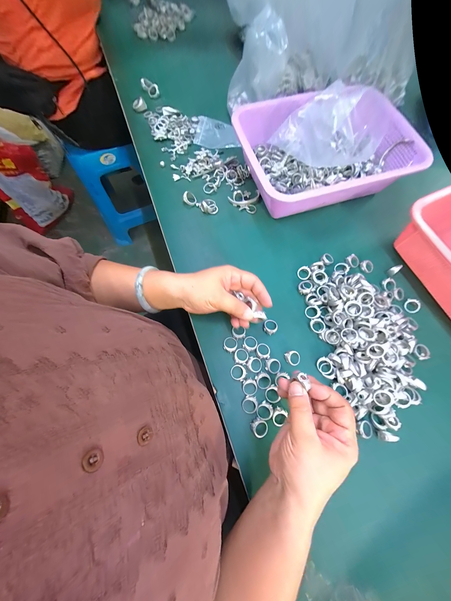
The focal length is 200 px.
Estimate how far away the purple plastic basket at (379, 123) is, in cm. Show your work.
Edge pixels: (251, 176), (418, 133)
Actual size ≈ 32.4 cm
Apparent size = sqrt((418 - 251)^2 + (176 - 133)^2) = 172 px
Distance = focal length * actual size / apparent size = 200 * 32.4 / 172 = 37.7 cm
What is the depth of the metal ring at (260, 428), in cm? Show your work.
Edge pixels: (259, 418), (259, 438)
Actual size ≈ 2.8 cm
Apparent size = 438 - 418 = 20 px
Distance = focal length * actual size / apparent size = 200 * 2.8 / 20 = 28.0 cm
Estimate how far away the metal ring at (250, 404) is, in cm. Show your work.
Edge pixels: (250, 395), (250, 414)
Actual size ≈ 2.7 cm
Apparent size = 414 - 395 = 19 px
Distance = focal length * actual size / apparent size = 200 * 2.7 / 19 = 28.4 cm
